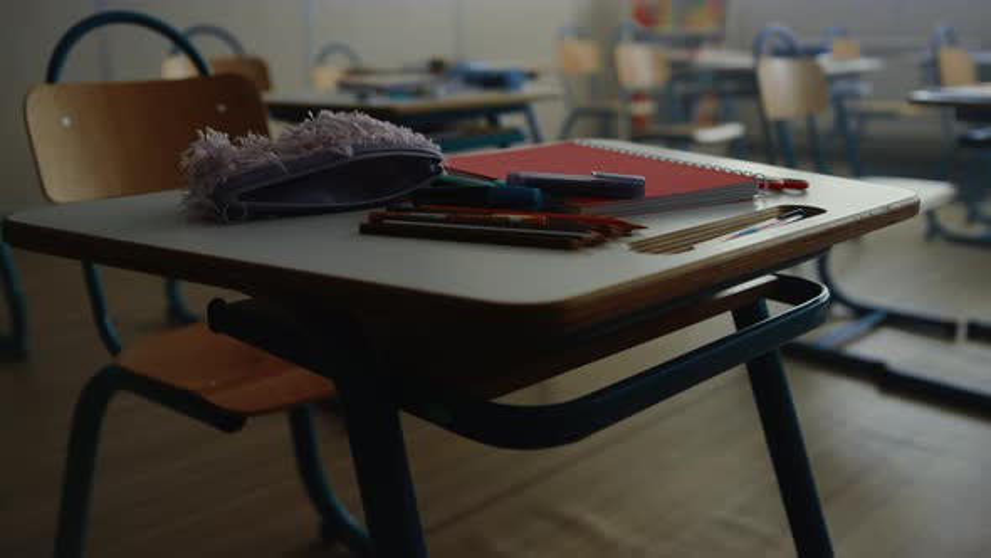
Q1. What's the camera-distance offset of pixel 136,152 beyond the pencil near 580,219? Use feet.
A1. 1.9

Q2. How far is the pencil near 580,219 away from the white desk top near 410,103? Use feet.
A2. 5.1

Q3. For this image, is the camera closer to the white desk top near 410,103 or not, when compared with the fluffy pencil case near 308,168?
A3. no

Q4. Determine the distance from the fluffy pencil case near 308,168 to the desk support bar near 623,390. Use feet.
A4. 0.9

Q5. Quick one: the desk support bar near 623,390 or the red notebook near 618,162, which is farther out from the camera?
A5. red notebook

